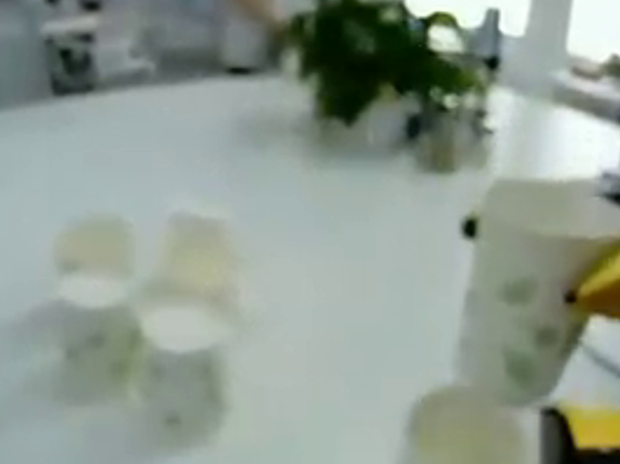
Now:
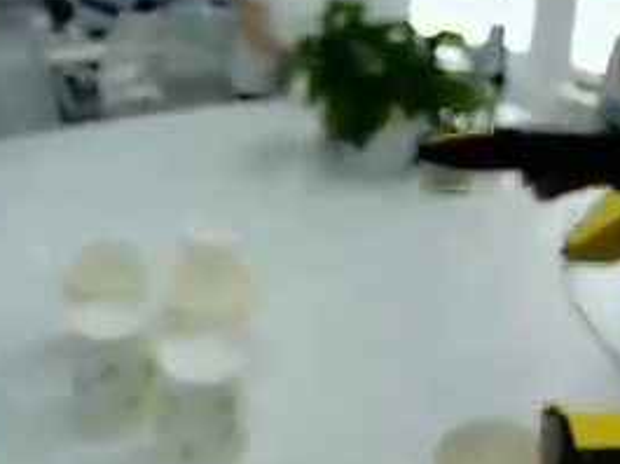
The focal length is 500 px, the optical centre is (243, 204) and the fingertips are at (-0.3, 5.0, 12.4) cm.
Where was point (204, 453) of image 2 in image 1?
[188, 418]
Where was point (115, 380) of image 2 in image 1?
[102, 348]
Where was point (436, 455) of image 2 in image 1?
[410, 420]
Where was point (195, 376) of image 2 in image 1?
[180, 346]
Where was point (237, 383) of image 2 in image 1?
[221, 350]
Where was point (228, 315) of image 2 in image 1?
[214, 286]
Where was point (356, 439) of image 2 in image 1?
[335, 404]
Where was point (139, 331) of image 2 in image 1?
[126, 301]
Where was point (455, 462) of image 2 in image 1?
[428, 426]
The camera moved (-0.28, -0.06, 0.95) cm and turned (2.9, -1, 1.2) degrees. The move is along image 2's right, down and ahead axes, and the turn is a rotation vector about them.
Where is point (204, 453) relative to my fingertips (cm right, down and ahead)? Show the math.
In image 1: (188, 418)
Lens distortion: too large to triangulate
Estimated depth ≈ 28.9 cm
Right of the camera ≈ -2.5 cm
Down from the camera ≈ 15.8 cm
From the fingertips = (right, down, depth) - fingertips = (-2.5, 15.8, 28.9) - (-0.3, 5.0, 12.4) = (-2.2, 10.8, 16.5) cm
Between the fingers? no
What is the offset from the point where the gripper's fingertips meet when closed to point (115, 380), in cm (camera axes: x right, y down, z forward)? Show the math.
In image 1: (102, 348)
Lens distortion: too large to triangulate
Estimated depth ≈ 31.0 cm
Right of the camera ≈ -8.5 cm
Down from the camera ≈ 11.7 cm
From the fingertips = (right, down, depth) - fingertips = (-8.5, 11.7, 31.0) - (-0.3, 5.0, 12.4) = (-8.2, 6.7, 18.6) cm
Between the fingers? no
